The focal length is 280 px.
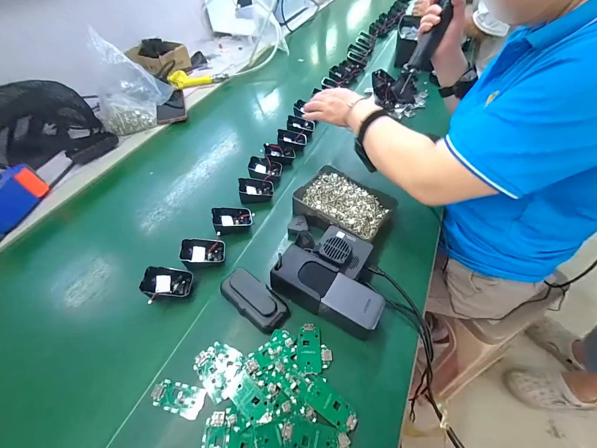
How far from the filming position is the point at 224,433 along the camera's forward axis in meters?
0.323

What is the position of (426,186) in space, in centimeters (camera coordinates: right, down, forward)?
(19.1, -5.6, 42.5)

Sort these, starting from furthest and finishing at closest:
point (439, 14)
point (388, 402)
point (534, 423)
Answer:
point (534, 423) > point (439, 14) > point (388, 402)

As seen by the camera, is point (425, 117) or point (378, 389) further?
point (425, 117)

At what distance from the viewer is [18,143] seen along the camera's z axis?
0.717 metres

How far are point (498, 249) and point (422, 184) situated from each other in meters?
0.207

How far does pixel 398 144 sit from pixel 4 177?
0.762 metres

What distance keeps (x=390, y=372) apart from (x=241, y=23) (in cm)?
141.0

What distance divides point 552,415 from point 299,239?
3.533 ft

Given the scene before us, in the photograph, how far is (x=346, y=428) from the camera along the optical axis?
32.6 cm

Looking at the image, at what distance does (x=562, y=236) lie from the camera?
0.447 meters

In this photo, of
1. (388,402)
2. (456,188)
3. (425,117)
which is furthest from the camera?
(425,117)

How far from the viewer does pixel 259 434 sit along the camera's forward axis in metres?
0.313

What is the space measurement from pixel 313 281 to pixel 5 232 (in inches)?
23.61

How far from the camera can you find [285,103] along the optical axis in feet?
3.783

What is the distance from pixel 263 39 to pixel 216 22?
0.309 m

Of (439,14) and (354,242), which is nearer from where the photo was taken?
(354,242)

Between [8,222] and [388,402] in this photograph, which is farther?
[8,222]

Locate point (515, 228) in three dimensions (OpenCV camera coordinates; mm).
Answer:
(358, 8, 469)

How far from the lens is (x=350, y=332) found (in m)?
0.397

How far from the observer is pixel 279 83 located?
110.3 cm

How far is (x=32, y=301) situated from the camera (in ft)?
2.044

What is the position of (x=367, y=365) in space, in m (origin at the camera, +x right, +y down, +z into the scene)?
(0.090, 0.185, 0.371)
